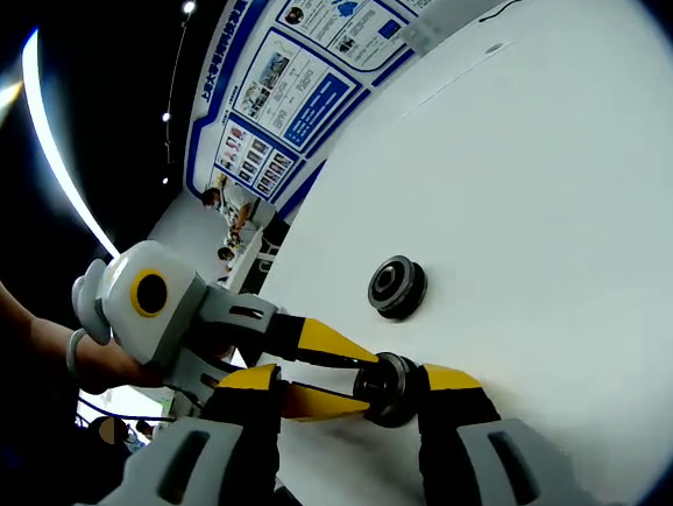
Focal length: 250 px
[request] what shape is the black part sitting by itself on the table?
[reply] round, like a thick disc
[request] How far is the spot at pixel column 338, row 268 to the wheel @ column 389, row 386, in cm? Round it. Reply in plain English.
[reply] Around 19 centimeters, point to point.
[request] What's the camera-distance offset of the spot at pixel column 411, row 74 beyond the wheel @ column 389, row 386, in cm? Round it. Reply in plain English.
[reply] 53 centimeters more distance.
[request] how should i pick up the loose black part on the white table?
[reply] grip it gently by its outer rim with the jaws on opposite sides.
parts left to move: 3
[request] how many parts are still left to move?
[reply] there are 3 parts left to move.
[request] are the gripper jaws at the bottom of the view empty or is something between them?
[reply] there's a dark round part between them.
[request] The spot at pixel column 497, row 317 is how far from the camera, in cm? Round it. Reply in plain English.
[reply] Roughly 10 centimeters.
